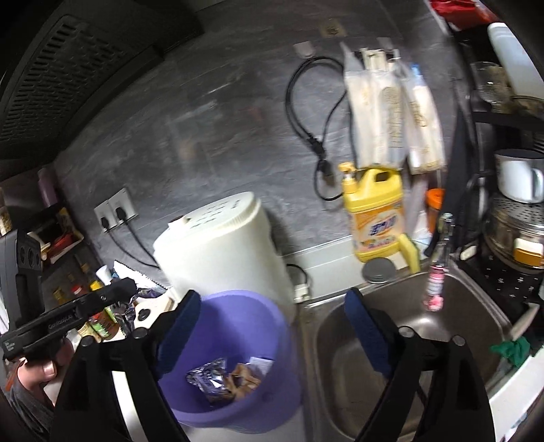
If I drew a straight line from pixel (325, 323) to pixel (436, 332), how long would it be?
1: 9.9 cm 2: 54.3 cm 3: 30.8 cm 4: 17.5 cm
3
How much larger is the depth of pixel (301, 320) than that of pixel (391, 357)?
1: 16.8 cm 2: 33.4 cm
2
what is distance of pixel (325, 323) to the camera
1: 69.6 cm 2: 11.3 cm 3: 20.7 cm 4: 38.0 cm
4
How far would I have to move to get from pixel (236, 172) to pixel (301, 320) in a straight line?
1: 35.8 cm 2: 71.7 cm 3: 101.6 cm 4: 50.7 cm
1
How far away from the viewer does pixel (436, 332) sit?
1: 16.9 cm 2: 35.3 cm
2
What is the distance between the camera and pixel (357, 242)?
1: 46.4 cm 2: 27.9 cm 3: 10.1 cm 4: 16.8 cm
1
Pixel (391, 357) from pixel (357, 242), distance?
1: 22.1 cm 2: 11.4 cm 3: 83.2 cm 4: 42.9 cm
4
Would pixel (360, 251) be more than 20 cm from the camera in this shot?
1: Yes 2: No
1
